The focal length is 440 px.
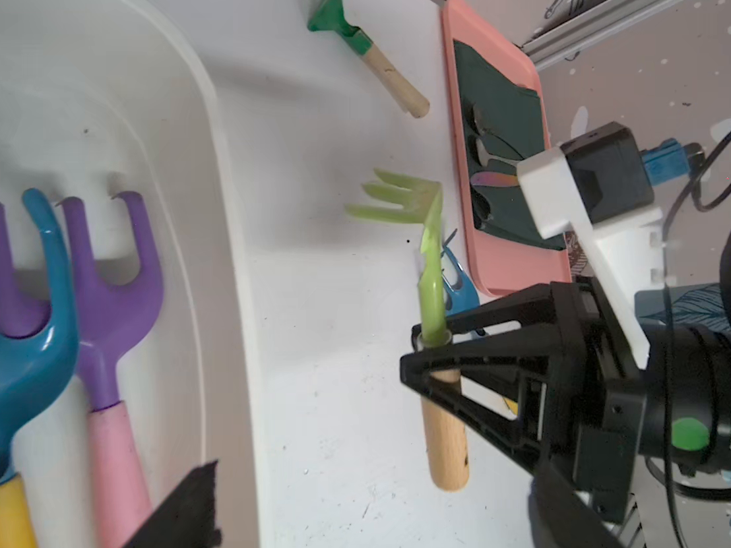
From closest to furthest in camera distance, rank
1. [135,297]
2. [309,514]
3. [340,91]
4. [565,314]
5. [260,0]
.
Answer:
[565,314] < [135,297] < [309,514] < [260,0] < [340,91]

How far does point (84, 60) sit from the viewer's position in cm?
22.6

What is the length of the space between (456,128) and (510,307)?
0.34 m

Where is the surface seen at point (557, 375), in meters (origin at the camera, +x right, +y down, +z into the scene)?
(0.079, 0.038, 0.184)

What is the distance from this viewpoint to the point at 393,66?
1.412 feet

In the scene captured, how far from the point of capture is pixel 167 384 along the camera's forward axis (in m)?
0.25

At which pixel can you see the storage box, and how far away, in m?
(221, 198), 0.219 m

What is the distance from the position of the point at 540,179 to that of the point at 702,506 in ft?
2.56

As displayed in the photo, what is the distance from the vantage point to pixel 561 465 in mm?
182

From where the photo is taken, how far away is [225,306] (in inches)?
8.80

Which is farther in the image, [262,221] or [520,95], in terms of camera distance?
[520,95]

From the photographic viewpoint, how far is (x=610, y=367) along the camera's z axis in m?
0.17

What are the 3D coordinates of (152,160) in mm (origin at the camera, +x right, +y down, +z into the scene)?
(-121, -61, 250)

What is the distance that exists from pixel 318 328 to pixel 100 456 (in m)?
0.16

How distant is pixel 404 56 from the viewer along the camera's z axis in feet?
1.58

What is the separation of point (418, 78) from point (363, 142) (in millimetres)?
143

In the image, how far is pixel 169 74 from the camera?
0.22 meters

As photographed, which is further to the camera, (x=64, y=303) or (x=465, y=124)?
(x=465, y=124)
